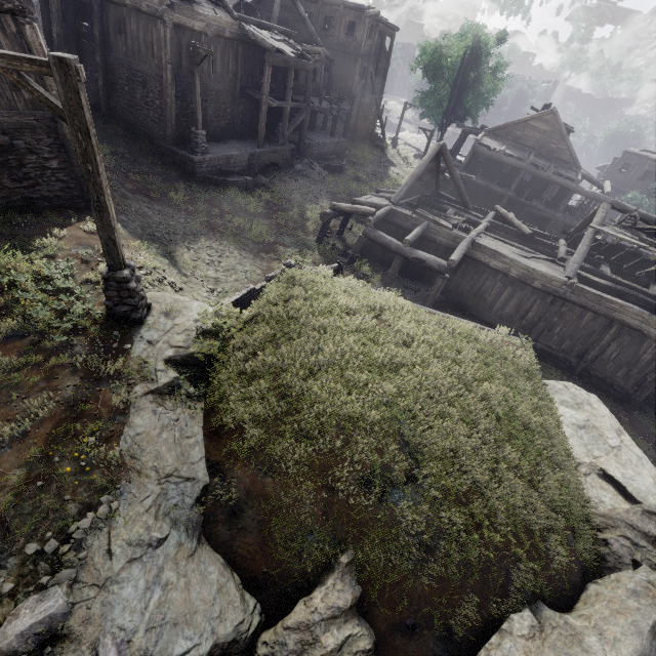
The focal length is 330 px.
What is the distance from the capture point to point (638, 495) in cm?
960

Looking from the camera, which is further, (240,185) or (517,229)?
(517,229)

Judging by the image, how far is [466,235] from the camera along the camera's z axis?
53.7ft

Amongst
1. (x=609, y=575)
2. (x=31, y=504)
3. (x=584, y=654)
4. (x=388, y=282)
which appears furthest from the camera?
(x=388, y=282)

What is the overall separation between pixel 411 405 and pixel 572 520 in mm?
3869

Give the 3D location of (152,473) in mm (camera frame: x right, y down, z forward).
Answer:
(-2885, 2380, 5383)

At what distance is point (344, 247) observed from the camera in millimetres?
18891

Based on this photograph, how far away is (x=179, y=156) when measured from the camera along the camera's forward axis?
1791 centimetres

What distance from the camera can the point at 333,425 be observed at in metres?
6.28

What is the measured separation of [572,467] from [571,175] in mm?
28033

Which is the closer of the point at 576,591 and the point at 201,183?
the point at 576,591

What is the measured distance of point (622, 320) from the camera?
14.0 meters

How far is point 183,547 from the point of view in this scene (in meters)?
4.89

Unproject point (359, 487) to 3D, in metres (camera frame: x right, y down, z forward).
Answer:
(0.55, 2.80, 5.77)

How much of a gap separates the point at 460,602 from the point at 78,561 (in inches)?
228

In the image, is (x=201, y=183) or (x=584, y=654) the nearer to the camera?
(x=584, y=654)

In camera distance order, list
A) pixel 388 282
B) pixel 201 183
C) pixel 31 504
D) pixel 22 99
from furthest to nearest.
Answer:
pixel 201 183, pixel 388 282, pixel 22 99, pixel 31 504

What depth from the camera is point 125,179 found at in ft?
50.0

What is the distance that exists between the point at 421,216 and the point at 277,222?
25.7 ft

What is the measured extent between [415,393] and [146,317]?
654 cm

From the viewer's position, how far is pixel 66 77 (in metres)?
4.82

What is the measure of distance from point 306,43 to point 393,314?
27.3 m

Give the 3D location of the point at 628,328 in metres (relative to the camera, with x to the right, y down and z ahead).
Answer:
(12.88, 0.02, 14.05)
